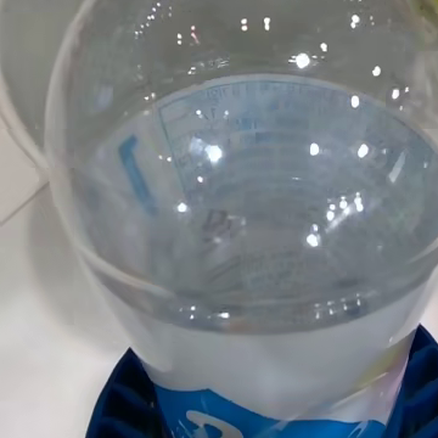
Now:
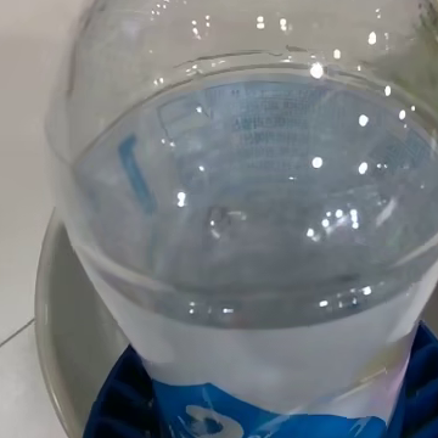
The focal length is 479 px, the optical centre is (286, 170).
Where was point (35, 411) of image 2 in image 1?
[38, 277]
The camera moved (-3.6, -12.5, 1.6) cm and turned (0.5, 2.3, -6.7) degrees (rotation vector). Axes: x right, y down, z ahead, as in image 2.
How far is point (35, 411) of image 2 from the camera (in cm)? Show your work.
Match in image 1: (38, 277)
Lens distortion: small
Corrected for the turn = (38, 277) rotated by (-0.5, -2.3, 6.7) degrees = (1, 252)
Shift in y = 252 − 411 = -159 px
Pixels from centre = 252 − 170 = 82 px
Depth = (focal length × move down − pixels from centre × move ahead) / shift = (479 × (-12.5) − 82 × 1.6) / (-159) = (-5987.5 − 131.2) / (-159) = -6118.7 / (-159) = 38.5 cm
